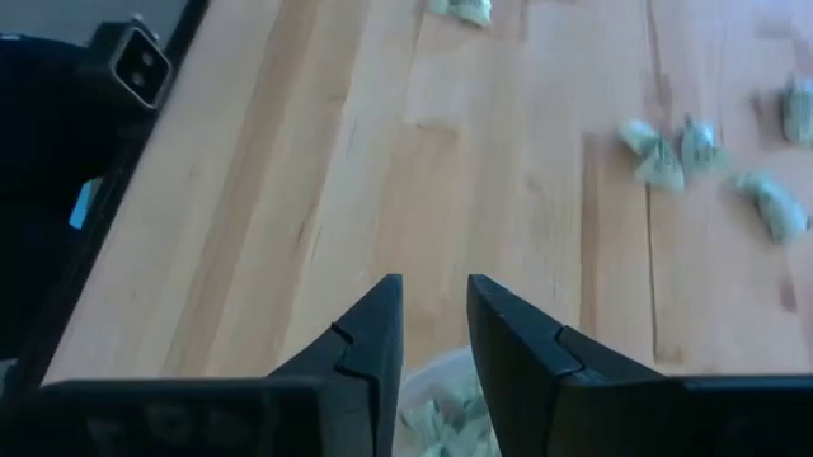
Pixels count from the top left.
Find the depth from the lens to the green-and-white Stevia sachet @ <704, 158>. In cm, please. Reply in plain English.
The depth is 28 centimetres.
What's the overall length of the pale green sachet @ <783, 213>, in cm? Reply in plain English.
It's 5 centimetres long.
